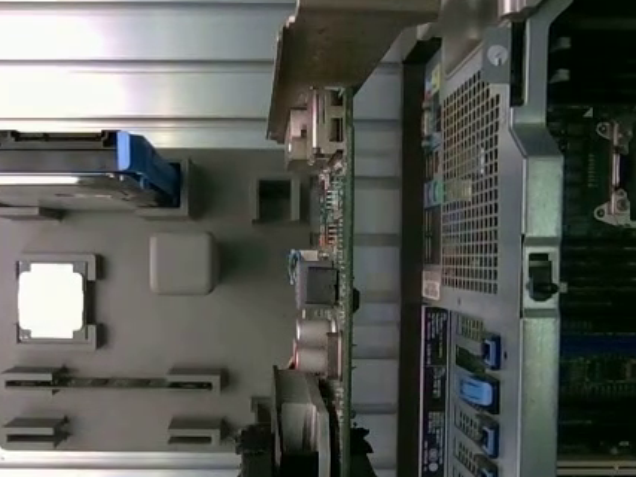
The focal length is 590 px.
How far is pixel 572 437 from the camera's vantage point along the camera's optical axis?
40.3 cm

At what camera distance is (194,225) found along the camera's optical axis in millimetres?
401

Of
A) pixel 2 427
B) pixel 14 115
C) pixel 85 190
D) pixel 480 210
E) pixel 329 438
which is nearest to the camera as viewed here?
pixel 329 438

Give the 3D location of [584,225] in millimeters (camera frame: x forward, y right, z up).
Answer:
(408, 178, 8)

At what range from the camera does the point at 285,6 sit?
0.41m

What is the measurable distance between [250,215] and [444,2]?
0.16 meters

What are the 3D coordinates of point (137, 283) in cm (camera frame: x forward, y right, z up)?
(39.6, -12.5, -3.1)

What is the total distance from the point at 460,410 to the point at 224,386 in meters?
0.16

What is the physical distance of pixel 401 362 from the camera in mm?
400

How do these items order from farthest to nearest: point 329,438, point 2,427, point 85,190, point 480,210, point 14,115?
point 14,115
point 2,427
point 480,210
point 85,190
point 329,438

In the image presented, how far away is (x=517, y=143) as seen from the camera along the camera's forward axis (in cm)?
25.9

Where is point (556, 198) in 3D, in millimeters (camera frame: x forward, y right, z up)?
(252, 98, 16)

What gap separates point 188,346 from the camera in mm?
398

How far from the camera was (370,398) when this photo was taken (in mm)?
412

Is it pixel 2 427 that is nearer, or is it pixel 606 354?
pixel 2 427

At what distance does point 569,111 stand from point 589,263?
10.2 cm

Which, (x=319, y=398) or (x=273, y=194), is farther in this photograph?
(x=273, y=194)

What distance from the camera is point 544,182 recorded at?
0.25 meters

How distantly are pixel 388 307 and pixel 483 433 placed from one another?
5.72 inches

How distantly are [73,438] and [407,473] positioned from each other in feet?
0.76

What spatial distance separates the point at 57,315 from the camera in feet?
1.23

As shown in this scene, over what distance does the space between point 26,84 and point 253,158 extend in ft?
0.55
